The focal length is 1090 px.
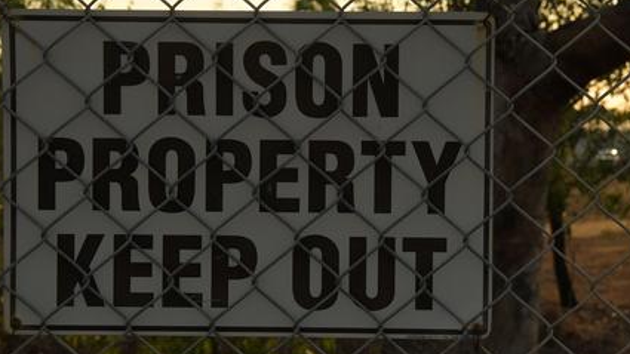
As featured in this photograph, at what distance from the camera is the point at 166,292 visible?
2.04m

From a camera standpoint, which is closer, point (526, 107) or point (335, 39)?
point (335, 39)

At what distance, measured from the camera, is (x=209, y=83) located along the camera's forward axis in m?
2.01

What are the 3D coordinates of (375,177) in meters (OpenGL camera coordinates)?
(0.11, 0.00, -2.06)

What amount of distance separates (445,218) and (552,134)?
484cm

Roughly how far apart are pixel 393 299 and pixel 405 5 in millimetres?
6995

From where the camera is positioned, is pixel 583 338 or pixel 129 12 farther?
pixel 583 338

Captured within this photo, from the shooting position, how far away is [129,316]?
2.03 meters

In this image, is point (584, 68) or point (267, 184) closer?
point (267, 184)

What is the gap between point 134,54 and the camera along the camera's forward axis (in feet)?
6.54

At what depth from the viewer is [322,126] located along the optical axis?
2033 mm

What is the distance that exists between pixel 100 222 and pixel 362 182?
1.63 ft

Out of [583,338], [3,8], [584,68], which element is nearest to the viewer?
[3,8]

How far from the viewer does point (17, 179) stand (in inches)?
78.5

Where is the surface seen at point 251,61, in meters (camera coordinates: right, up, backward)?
(-0.12, 0.21, -2.01)

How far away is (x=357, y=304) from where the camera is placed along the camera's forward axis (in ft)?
6.79

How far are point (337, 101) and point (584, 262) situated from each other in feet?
94.0

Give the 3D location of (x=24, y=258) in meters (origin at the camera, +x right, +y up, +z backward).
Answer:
(-0.54, -0.15, -2.01)

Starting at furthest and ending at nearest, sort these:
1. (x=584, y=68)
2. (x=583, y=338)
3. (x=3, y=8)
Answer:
1. (x=583, y=338)
2. (x=584, y=68)
3. (x=3, y=8)

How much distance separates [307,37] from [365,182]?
29 cm

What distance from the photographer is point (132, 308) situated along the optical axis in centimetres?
203

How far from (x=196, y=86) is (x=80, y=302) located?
0.46 metres

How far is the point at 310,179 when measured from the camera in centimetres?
205
